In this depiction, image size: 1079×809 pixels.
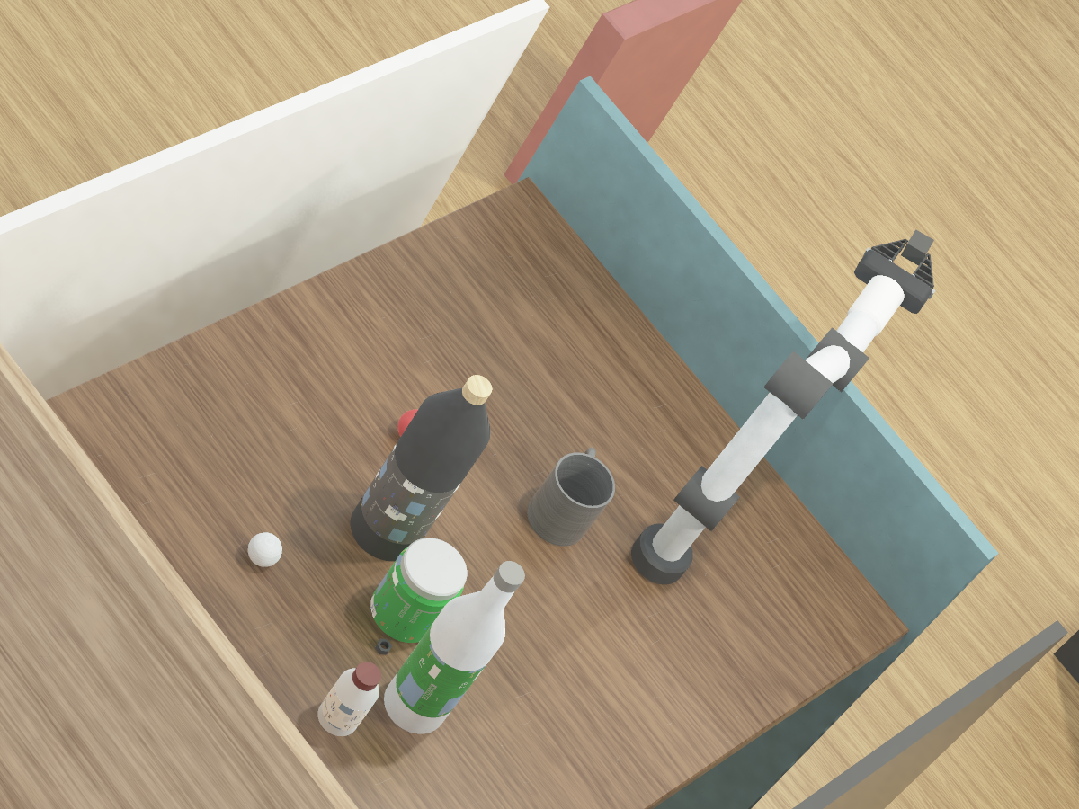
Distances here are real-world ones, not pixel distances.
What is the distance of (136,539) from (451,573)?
0.556 m

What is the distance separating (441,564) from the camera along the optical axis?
340.8cm

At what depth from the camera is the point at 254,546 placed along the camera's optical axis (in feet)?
11.222

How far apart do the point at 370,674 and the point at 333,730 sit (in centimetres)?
9.8

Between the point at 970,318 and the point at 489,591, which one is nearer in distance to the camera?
the point at 489,591

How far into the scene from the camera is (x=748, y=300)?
3759mm

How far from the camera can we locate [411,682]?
3343 mm

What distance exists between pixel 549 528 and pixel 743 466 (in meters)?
0.266

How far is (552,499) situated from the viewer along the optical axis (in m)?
3.585

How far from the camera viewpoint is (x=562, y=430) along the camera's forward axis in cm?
374.1

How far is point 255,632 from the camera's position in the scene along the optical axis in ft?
11.131

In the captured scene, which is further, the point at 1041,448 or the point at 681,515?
the point at 1041,448

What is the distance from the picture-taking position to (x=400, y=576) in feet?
11.146

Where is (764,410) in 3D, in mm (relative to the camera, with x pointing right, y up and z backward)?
(262, -7, -3449)

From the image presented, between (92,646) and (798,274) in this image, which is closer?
(92,646)

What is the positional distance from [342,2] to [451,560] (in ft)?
7.046

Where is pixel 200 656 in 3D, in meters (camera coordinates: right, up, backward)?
(-0.335, -0.249, -2.928)
